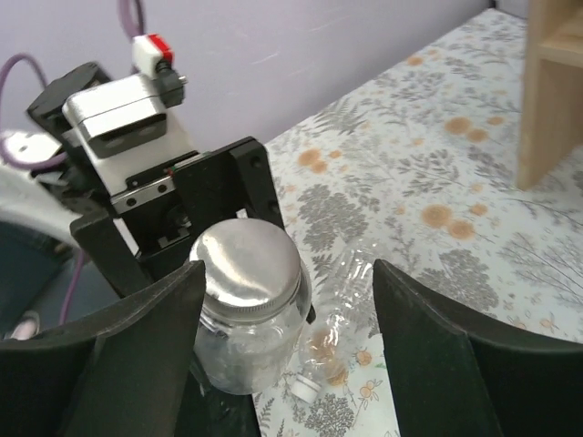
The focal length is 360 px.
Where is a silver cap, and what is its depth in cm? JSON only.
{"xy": [251, 259], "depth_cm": 16.8}
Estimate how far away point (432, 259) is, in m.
0.47
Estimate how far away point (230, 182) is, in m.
0.24
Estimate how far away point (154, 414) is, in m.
0.10
